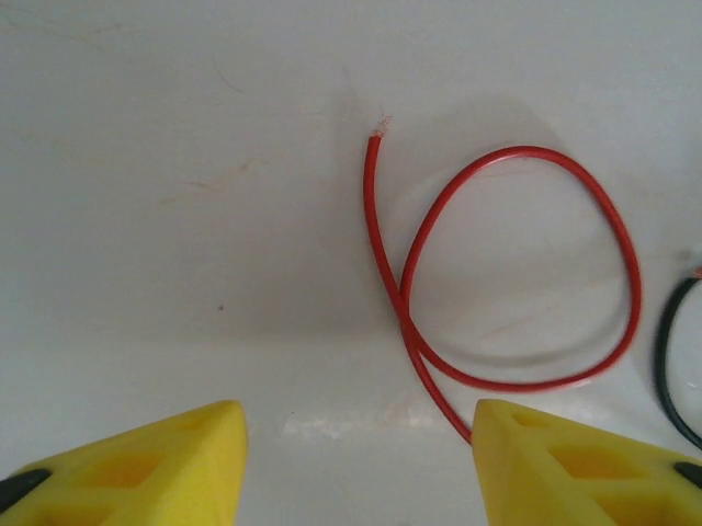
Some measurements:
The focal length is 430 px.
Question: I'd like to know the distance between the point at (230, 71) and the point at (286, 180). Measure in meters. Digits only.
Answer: 0.033

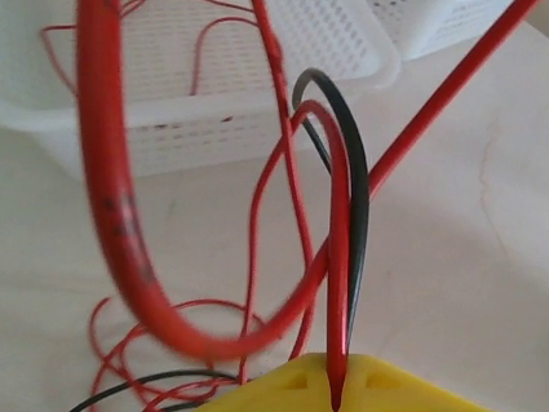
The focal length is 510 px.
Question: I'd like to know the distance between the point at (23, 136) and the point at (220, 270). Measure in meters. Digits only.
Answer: 0.185

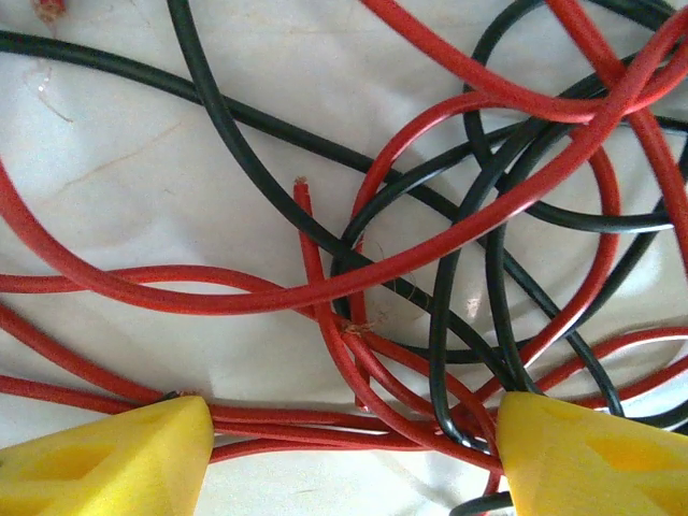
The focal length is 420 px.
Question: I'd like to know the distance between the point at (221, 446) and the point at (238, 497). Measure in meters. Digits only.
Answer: 0.016

